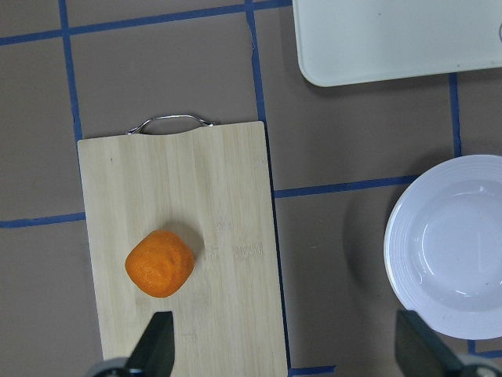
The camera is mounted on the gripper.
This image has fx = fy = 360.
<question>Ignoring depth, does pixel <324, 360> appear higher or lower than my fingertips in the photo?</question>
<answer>lower</answer>
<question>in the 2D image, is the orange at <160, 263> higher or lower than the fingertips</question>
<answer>higher</answer>
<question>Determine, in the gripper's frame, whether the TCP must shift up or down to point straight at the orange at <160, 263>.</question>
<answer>down</answer>
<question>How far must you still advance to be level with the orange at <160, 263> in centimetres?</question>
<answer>24.6 centimeters</answer>
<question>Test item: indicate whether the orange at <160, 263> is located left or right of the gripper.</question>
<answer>left</answer>
